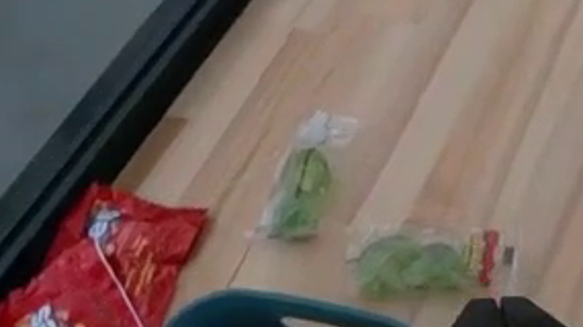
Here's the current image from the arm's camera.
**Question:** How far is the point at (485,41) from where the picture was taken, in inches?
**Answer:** 13.4

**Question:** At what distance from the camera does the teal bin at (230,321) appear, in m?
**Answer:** 0.236

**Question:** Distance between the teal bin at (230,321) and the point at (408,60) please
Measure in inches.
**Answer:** 7.1

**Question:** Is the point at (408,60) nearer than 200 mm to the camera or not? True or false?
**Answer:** false

